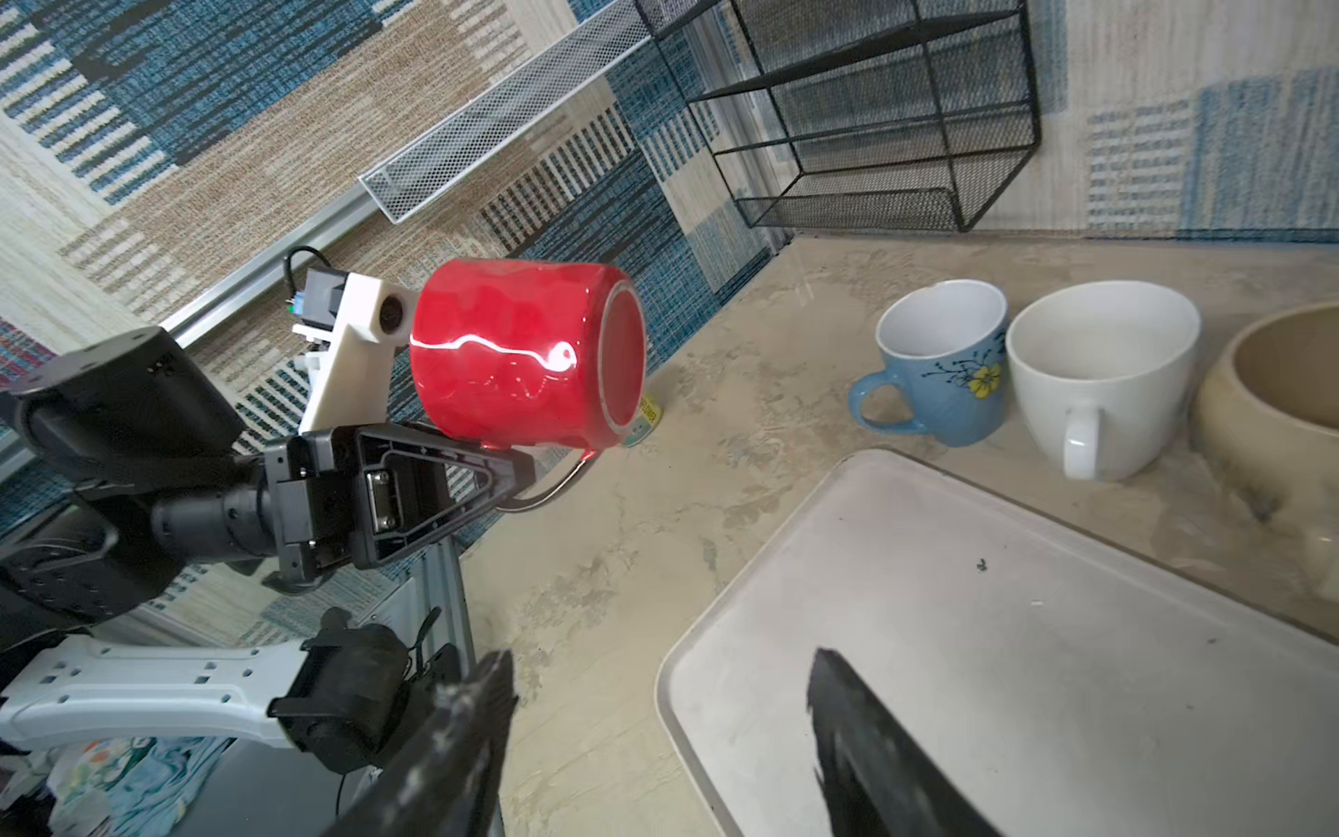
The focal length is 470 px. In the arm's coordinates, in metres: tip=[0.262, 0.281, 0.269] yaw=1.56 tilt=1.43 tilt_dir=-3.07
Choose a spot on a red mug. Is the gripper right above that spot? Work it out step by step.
Red mug: at (506, 354)
Where the gripper would land: below the image
Error right in the image ≈ -0.062 m
Error up in the image ≈ 0.132 m
Image right, in the arm's axes = (cos(yaw), sin(yaw)) = (cos(1.56), sin(1.56)) = (0.011, 1.000)
Image up, in the arm's axes = (-sin(yaw), cos(yaw)) = (-1.000, 0.011)
Move = error right · image right + error up · image up = -0.062 · (0.011, 1.000) + 0.132 · (-1.000, 0.011) = (-0.133, -0.061) m
Target = tip + move = (0.262, 0.281) + (-0.133, -0.061) = (0.129, 0.220) m
Distance to move = √((-0.133)² + (-0.061)²) = 0.146 m
Lined up (within 0.02 m)? 0.146 ≥ 0.02, so no
